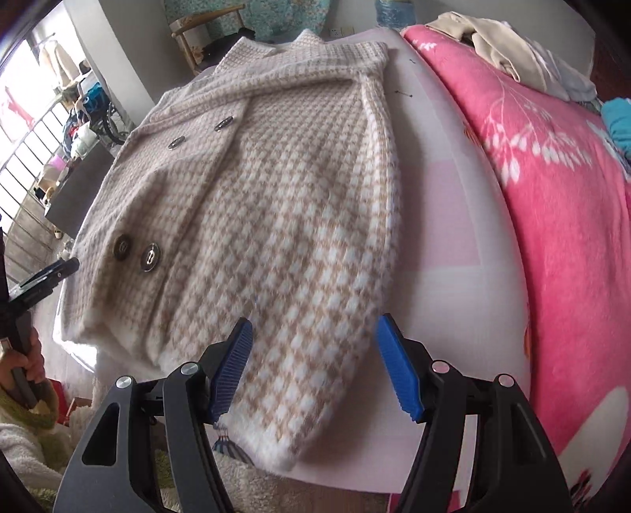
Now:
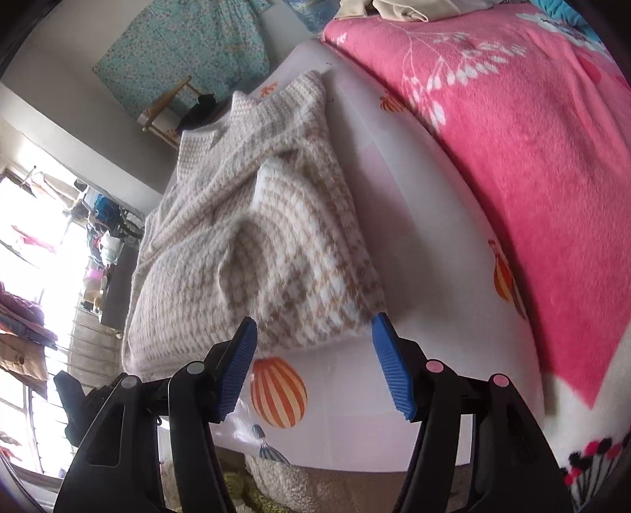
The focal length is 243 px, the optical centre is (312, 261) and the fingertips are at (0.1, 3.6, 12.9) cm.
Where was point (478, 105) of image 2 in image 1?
[553, 186]
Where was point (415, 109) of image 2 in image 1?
[489, 151]
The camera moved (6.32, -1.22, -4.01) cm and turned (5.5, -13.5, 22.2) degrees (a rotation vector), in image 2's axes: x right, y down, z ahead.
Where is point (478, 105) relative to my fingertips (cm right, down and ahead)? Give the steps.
In image 1: (553, 186)
Lens distortion: too large to triangulate
Depth by eye ~ 12.1 cm
Right of the camera ~ 12.3 cm
Down from the camera ~ -11.7 cm
From the fingertips = (right, down, depth) - fingertips = (12.3, -11.7, 12.1) - (0.1, 3.6, 12.9) = (12.2, -15.3, -0.8) cm
Between the fingers? no
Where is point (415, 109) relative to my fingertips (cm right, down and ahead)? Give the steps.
In image 1: (489, 151)
Lens distortion: too large to triangulate
Depth by eye ~ 19.5 cm
Right of the camera ~ 10.4 cm
Down from the camera ~ -15.4 cm
From the fingertips = (right, down, depth) - fingertips = (10.4, -15.4, 19.5) - (0.1, 3.6, 12.9) = (10.3, -19.0, 6.6) cm
Between the fingers? no
